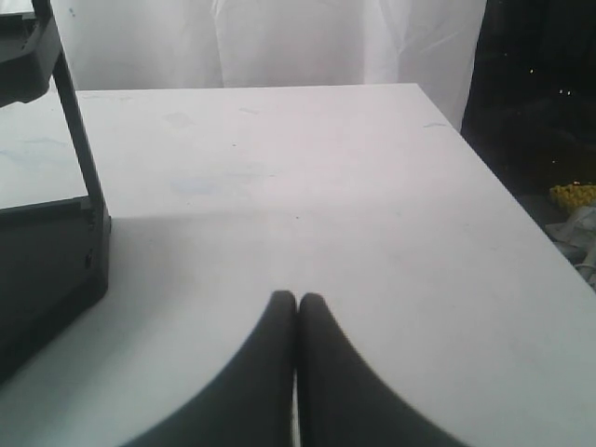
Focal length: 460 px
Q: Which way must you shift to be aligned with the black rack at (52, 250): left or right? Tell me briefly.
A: Left, as far as I can tell.
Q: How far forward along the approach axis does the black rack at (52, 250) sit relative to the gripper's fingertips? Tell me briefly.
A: Approximately 23.6 centimeters.
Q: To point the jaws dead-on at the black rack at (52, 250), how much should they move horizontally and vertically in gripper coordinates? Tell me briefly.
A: Shift 19.3 centimeters left and 9.2 centimeters down.
